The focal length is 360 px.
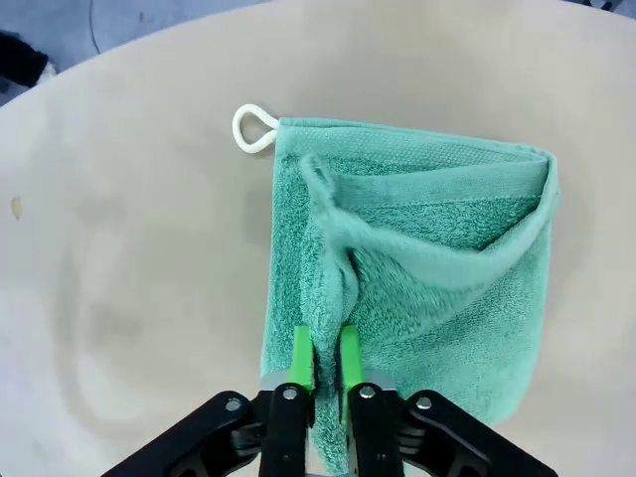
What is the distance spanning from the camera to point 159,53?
20.8cm

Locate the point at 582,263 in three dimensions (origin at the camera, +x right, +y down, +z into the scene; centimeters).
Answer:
(18.2, 1.3, 20.1)

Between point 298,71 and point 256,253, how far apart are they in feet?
0.38

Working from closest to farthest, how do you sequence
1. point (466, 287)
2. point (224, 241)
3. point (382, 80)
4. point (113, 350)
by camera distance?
1. point (466, 287)
2. point (382, 80)
3. point (224, 241)
4. point (113, 350)

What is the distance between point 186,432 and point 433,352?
0.445 ft

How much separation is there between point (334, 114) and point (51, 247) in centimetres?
24.4

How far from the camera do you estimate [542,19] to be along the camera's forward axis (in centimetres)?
18.1

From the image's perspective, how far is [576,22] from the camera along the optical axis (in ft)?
0.58

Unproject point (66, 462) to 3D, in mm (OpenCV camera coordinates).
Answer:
(-289, 248, 279)

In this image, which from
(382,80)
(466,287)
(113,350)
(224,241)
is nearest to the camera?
(466,287)

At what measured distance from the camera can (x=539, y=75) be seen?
188 millimetres

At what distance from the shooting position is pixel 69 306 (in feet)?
0.79

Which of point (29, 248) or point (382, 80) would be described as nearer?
point (382, 80)

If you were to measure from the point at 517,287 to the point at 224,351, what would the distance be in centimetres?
18.8

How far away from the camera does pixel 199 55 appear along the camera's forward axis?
206 millimetres

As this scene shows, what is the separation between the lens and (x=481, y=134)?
0.648 ft

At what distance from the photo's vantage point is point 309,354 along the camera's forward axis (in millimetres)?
124

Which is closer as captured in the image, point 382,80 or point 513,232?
point 513,232

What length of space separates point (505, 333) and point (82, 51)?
1.67 meters

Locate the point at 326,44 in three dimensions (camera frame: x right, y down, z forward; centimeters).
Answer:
(0.4, -12.4, 19.9)

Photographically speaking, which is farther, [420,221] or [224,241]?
[224,241]

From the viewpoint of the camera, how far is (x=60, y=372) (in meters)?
0.26

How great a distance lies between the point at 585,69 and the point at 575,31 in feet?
0.10
